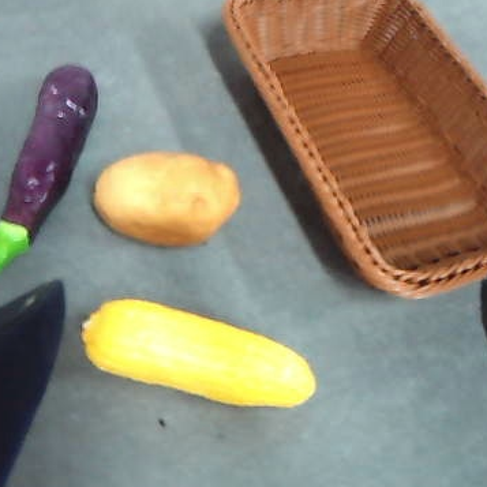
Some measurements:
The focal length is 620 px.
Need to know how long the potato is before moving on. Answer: 0.092 metres.
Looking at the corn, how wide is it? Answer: 0.040 metres.
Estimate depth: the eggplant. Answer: 0.407 metres.
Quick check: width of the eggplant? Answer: 0.034 metres.
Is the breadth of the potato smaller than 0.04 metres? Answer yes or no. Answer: No.
